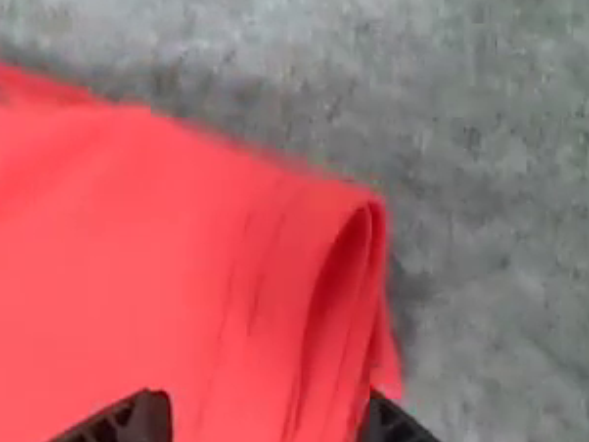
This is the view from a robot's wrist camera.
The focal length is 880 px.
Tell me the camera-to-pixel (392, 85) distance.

about 7.9 inches

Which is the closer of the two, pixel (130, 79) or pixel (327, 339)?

pixel (327, 339)

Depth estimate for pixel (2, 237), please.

about 6.8 inches

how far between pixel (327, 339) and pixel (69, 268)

about 2.1 inches

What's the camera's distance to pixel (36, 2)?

about 7.7 inches

